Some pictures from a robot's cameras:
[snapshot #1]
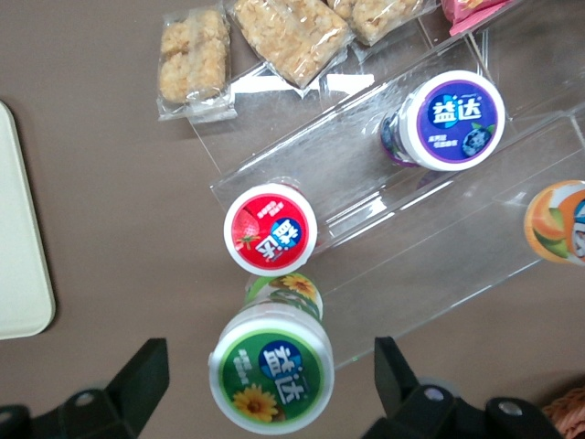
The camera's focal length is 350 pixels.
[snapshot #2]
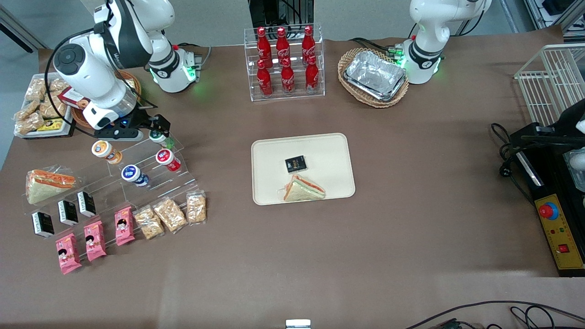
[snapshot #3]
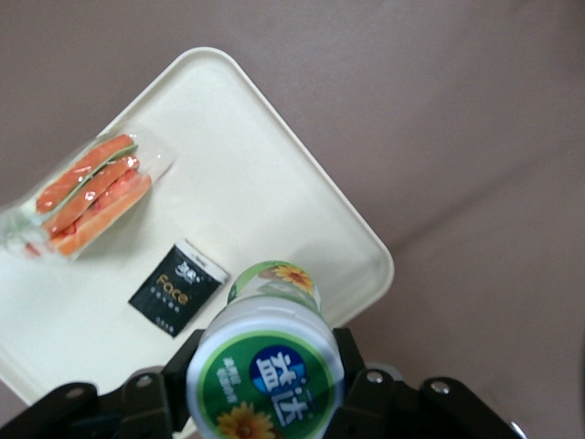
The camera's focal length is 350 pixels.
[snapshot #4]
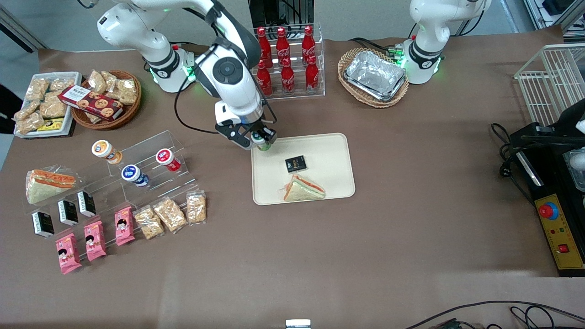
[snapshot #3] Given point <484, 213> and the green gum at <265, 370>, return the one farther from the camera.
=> point <484, 213>
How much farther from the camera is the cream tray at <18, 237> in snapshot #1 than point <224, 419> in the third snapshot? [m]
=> 0.266 meters
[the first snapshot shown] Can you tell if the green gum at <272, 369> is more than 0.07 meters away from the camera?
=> yes
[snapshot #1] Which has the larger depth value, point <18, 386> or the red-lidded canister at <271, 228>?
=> point <18, 386>
